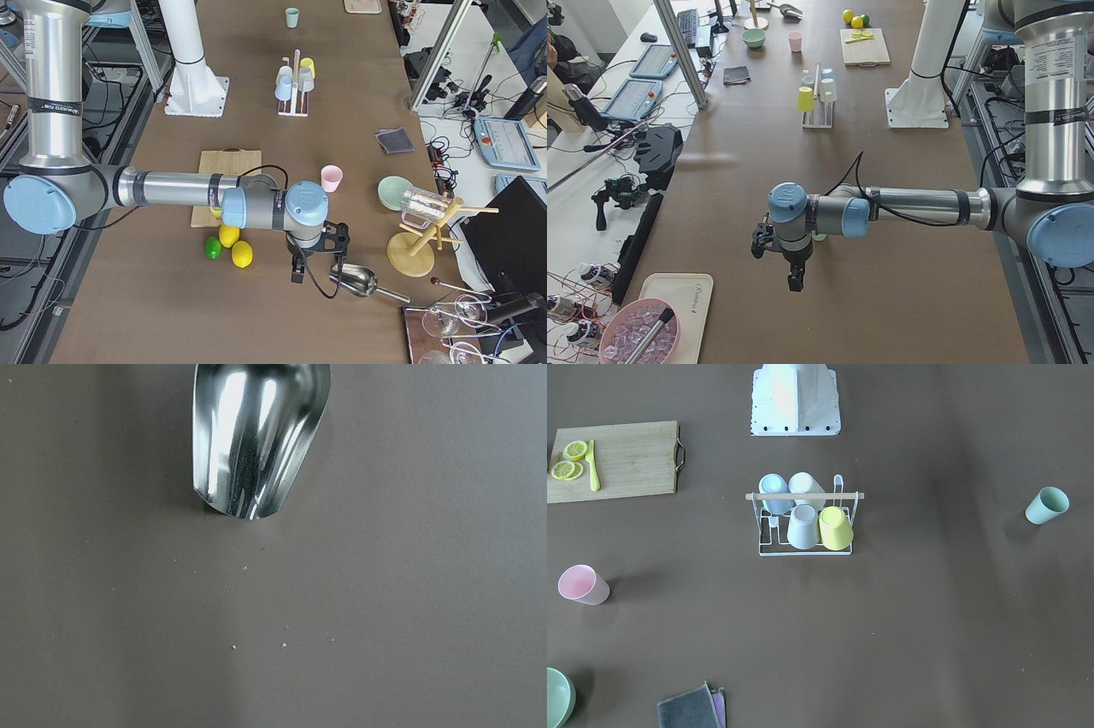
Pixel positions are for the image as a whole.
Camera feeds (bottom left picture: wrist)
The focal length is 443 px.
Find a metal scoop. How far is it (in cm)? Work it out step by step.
Location: (257, 417)
Edges: (192, 413), (320, 416)
Size in the image = sqrt((320 - 192)^2 + (416 - 413)^2) = 128 px
Real size: about 9.2 cm
Depth = focal length * real size / size in the image = 443 * 9.2 / 128 = 31.8 cm
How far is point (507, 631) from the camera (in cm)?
33.8
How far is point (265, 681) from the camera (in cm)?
34.5
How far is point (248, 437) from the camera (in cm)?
32.4
